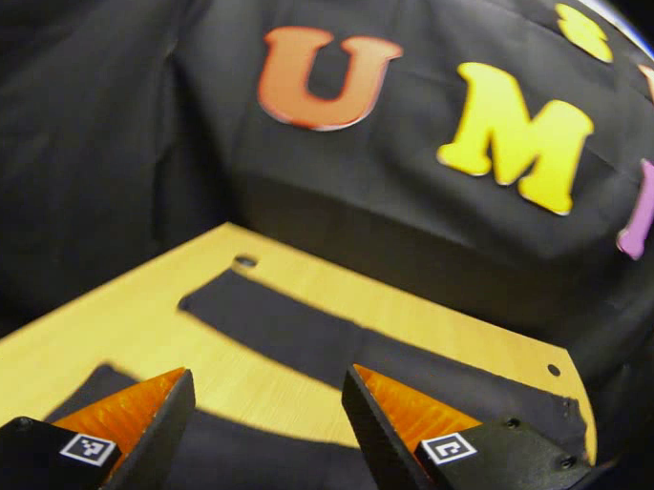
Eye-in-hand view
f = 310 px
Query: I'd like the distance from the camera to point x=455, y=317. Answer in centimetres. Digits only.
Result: 61.1
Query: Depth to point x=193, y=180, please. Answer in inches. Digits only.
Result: 28.3
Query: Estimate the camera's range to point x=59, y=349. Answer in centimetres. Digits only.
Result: 23.4
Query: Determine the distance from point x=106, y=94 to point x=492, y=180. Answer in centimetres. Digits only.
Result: 91.4
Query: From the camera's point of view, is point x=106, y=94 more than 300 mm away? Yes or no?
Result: Yes.
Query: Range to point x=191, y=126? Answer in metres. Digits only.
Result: 0.653
